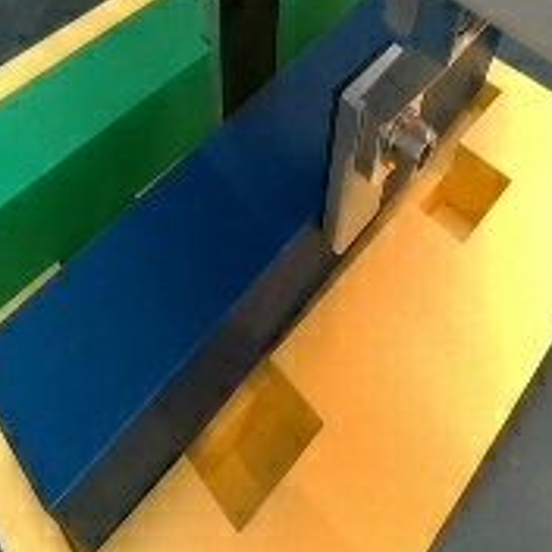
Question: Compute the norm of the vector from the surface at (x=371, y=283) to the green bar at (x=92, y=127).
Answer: 10.0 cm.

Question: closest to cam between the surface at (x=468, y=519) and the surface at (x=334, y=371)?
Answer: The surface at (x=334, y=371).

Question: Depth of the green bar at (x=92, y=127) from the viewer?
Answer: 16.0 cm.

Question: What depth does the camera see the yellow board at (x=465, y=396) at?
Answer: 14.3 cm.

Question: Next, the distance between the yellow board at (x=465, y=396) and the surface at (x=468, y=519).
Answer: 5.5 cm.

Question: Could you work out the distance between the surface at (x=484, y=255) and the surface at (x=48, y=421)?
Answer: 13.7 cm.

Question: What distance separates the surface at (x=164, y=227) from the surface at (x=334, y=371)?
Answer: 6.0 cm.

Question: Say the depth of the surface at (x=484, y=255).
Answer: 16.6 cm.

